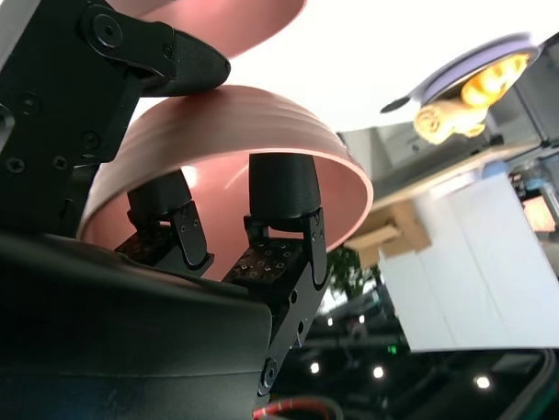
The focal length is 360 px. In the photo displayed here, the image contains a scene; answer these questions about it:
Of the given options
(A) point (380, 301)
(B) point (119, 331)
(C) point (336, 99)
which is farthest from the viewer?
(A) point (380, 301)

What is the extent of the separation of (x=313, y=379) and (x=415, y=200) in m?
3.61

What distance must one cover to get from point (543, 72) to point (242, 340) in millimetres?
2560

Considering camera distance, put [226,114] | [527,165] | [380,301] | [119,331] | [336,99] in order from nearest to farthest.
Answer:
[119,331] < [226,114] < [336,99] < [527,165] < [380,301]

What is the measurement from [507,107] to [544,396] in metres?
2.54

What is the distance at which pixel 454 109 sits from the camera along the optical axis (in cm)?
59.7

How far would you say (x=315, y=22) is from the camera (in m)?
0.34

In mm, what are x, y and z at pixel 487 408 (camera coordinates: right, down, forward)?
(1925, 1832, 3303)

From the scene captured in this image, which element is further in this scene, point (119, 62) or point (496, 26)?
point (496, 26)

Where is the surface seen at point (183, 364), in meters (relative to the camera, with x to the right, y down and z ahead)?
(-0.018, 0.030, 0.069)

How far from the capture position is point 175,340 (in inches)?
2.65

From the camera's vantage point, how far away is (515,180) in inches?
86.77

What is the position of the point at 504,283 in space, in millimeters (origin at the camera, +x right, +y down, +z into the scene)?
(1209, 393, 1926)

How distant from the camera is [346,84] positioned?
1.634 ft

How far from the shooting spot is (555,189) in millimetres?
2196

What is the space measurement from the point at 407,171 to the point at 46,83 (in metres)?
2.04

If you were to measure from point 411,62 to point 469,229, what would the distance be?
1.77 meters

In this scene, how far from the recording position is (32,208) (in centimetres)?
6.2

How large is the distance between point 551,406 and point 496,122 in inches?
101.53

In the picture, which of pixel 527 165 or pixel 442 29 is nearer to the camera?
pixel 442 29

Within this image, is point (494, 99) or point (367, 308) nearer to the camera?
point (494, 99)

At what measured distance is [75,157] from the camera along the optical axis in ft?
0.23

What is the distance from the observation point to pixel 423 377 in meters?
4.07
